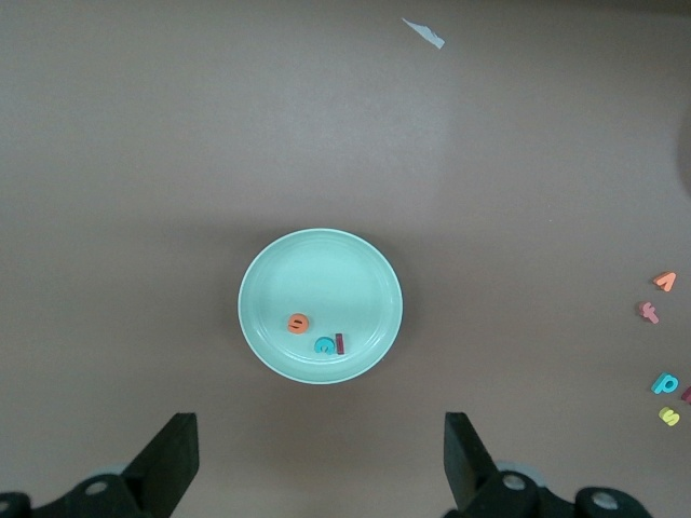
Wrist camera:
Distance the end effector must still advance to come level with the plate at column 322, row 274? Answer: 357 millimetres.
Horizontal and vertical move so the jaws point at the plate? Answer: 23 millimetres to the left / 18 millimetres up.
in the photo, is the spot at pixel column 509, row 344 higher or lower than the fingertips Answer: Higher.
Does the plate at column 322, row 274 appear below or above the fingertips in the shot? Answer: Above.
